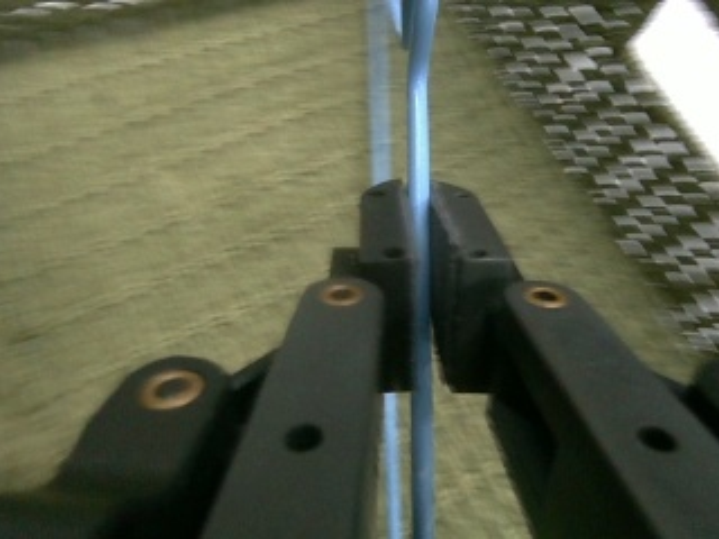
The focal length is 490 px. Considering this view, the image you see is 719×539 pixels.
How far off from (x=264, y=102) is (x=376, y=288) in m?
0.175

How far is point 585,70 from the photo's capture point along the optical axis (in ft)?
0.690

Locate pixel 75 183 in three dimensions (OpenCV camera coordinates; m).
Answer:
(-0.114, -0.035, 0.201)

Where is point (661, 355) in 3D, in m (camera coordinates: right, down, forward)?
(0.138, 0.040, 0.215)

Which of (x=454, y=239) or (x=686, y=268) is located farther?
(x=686, y=268)

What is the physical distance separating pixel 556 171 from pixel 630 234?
0.047 m

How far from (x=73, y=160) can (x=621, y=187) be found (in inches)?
9.33

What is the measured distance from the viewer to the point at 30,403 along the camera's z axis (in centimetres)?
16.9

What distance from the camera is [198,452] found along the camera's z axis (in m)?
0.052

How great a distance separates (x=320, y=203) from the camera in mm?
214

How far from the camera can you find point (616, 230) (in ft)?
0.749

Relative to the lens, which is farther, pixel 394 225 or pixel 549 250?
pixel 549 250

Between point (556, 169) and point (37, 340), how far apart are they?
23.5 centimetres

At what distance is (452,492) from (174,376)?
147mm

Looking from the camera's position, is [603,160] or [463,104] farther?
[463,104]

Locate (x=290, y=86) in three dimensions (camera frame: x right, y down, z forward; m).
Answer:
(-0.032, -0.087, 0.234)

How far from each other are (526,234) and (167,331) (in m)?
0.160

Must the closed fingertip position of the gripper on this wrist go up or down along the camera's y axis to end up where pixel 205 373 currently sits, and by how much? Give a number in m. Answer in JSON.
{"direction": "down", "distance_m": 0.018}

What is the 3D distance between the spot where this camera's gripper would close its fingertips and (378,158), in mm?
130

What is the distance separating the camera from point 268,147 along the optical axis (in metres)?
0.220

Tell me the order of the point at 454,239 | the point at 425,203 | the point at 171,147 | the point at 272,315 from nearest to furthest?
1. the point at 454,239
2. the point at 425,203
3. the point at 272,315
4. the point at 171,147

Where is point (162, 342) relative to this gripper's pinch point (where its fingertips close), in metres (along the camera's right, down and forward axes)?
(-0.082, 0.031, 0.075)

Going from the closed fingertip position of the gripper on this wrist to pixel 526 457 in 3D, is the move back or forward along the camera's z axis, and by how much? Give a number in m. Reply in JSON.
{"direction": "back", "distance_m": 0.039}

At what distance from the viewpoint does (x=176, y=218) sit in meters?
0.201

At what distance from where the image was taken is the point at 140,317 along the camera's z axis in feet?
0.606

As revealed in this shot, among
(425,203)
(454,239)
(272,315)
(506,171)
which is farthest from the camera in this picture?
(506,171)

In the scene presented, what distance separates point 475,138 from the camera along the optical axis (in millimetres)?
242
